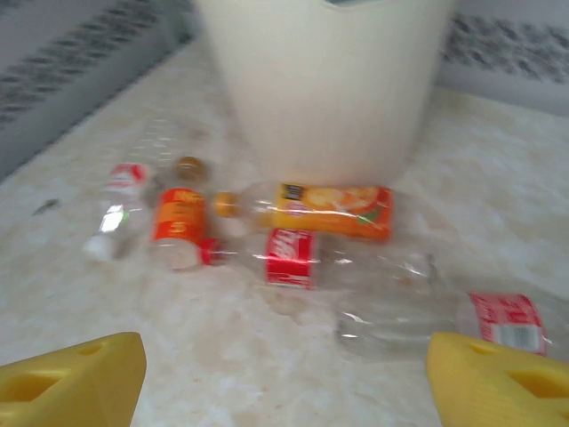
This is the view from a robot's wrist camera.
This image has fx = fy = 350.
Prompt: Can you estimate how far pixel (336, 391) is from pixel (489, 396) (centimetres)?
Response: About 28.1 centimetres.

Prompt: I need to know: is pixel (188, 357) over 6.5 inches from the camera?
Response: yes

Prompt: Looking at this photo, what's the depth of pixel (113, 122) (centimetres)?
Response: I'd estimate 61.4 centimetres.

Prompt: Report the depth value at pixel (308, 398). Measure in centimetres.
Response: It's 31.8 centimetres away.

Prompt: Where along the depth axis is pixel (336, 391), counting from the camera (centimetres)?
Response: Estimated at 31.9 centimetres.

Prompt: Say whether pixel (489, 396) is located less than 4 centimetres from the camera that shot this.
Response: no

